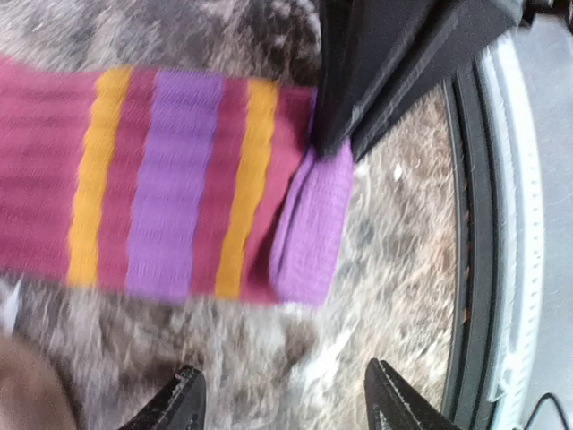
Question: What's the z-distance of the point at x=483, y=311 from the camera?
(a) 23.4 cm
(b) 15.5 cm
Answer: b

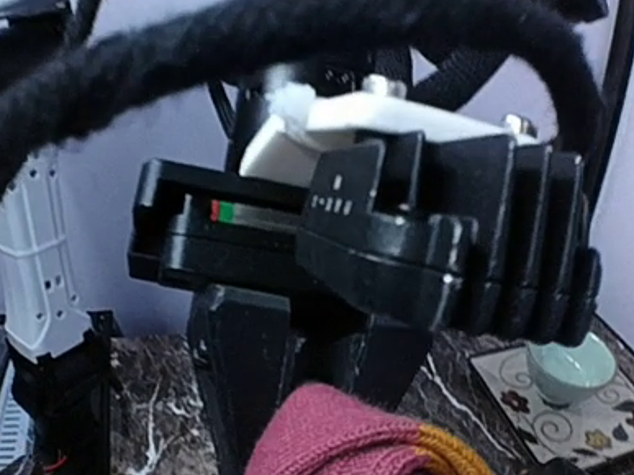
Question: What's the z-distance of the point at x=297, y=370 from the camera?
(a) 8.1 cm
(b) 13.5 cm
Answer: b

